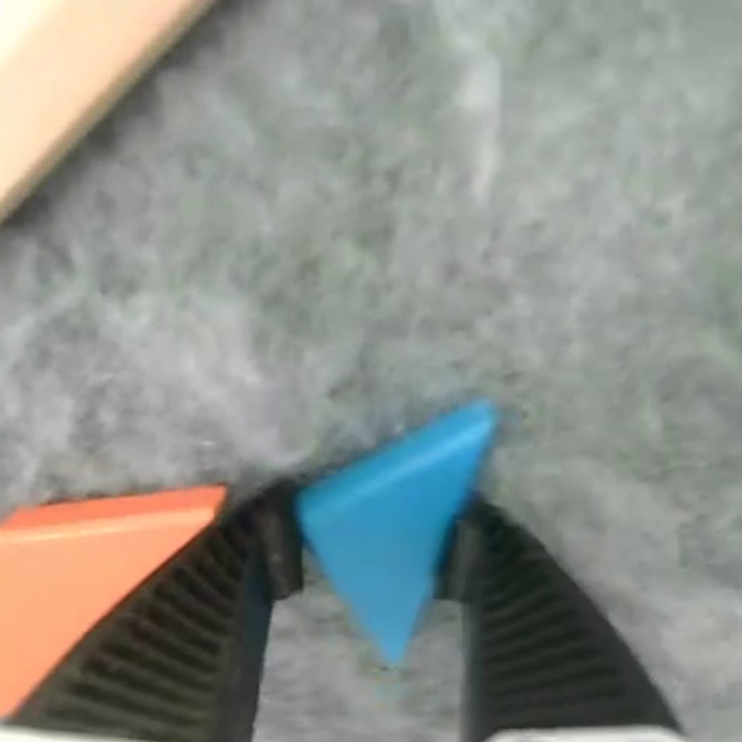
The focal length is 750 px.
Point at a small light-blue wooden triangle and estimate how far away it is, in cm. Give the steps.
Pixel: (395, 476)
Opposite edges: (312, 485), (448, 536)
Size in pixels = √((448 − 312)² + (536 − 485)²) = 145 px
Actual size ≈ 2.3 cm
Depth = focal length × actual size / size in pixels = 750 × 2.3 / 145 = 11.9 cm
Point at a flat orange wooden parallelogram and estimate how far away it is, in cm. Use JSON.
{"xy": [43, 593], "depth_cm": 12.1}
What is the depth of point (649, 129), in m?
0.103
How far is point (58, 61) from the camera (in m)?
0.092
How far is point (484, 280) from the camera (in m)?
0.109
